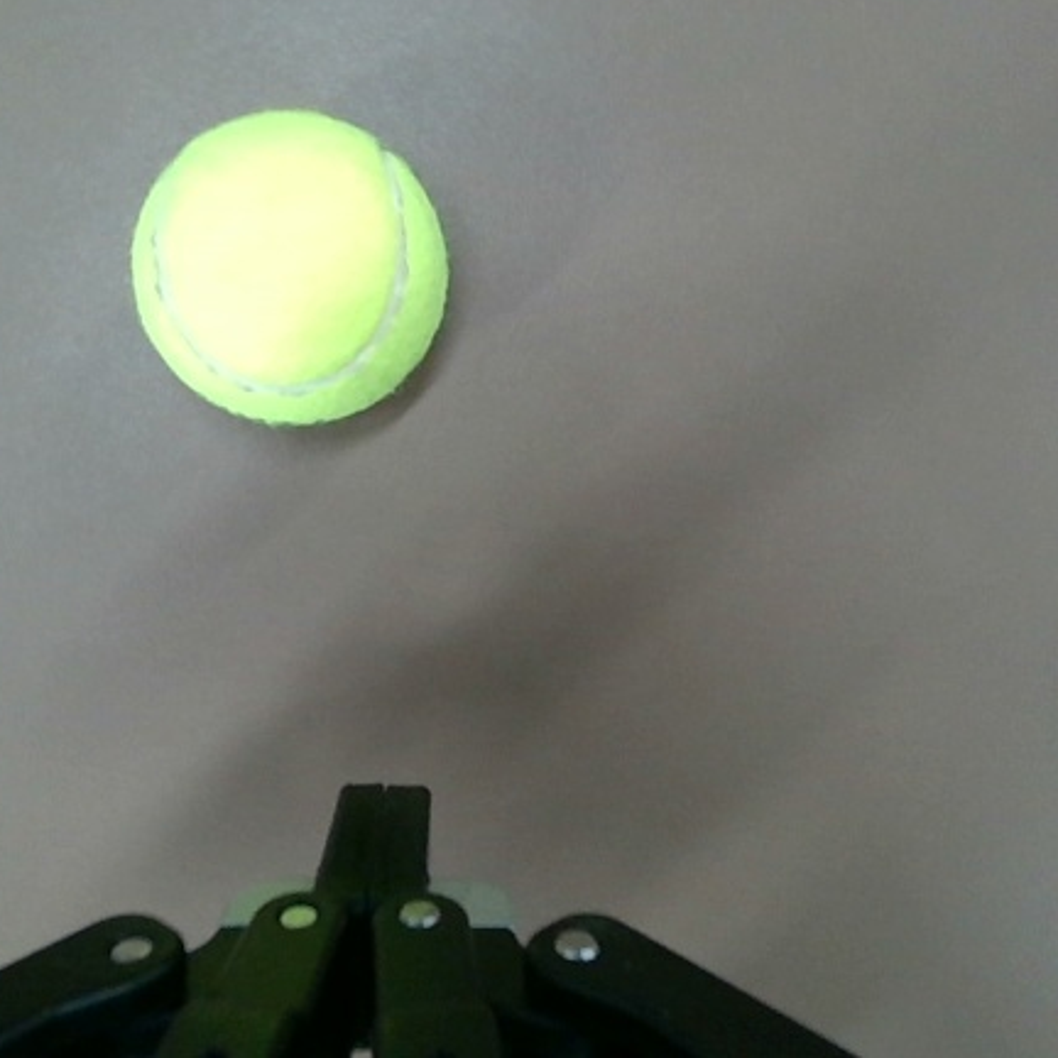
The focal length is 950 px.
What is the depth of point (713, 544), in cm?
24.5
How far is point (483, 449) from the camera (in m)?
0.238
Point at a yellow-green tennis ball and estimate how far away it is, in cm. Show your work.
Location: (290, 263)
Endpoints: (131, 268), (449, 268)
Span in pixels = 449 − 131 = 318 px
Real span ≈ 6.4 cm
Depth = focal length × real span ÷ span in pixels = 950 × 6.4 ÷ 318 = 19.1 cm
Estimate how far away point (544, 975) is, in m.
0.106
